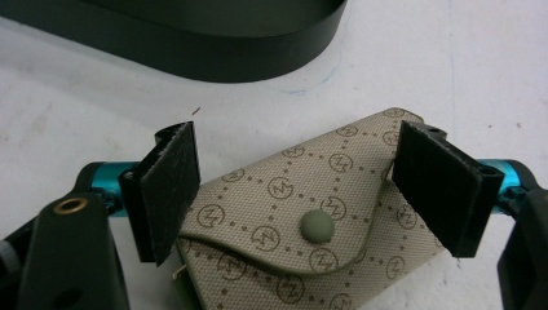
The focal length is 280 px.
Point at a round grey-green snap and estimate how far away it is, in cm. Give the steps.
Location: (317, 221)
Edge pixels: (300, 226), (334, 226)
Apparent size = 334 - 300 = 34 px
True size: about 1.0 cm
Distance = focal length * true size / apparent size = 280 * 1.0 / 34 = 8.2 cm
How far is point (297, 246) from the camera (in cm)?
8.2
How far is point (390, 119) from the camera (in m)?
0.114
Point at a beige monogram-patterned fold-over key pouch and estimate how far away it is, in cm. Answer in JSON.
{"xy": [305, 234], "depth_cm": 8.3}
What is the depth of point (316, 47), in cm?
14.8
